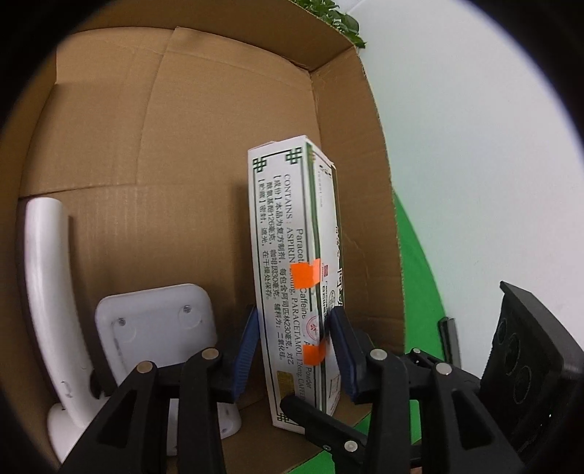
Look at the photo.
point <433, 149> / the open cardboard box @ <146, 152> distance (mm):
564
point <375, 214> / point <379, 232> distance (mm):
14
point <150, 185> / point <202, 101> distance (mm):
71
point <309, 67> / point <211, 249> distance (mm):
224
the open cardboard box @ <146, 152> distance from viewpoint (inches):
4
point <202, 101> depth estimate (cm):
12
